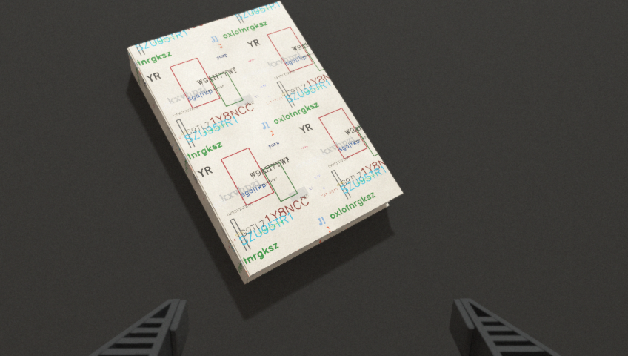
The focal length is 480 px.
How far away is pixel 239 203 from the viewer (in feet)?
1.01

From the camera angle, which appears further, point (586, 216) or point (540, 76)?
point (540, 76)

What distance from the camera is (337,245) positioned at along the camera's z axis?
342 mm

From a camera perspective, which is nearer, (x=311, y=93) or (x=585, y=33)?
(x=311, y=93)

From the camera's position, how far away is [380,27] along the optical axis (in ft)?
1.41

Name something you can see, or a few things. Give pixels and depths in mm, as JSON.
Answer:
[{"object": "book", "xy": [261, 136], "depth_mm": 329}]

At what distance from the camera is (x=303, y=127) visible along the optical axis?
340 mm

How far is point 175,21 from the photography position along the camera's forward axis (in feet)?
1.25

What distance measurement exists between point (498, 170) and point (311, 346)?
0.21 metres

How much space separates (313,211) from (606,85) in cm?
33.9

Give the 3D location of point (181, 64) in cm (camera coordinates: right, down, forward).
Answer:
(-9.3, -7.9, 33.6)

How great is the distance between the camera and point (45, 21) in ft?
1.17

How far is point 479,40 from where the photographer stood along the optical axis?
1.478 ft

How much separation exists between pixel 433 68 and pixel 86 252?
0.31m

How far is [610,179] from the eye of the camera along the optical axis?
423 mm

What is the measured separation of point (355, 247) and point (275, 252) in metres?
0.07

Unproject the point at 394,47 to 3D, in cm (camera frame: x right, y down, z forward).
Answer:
(7.1, -11.4, 42.3)

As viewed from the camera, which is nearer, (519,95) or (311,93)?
(311,93)
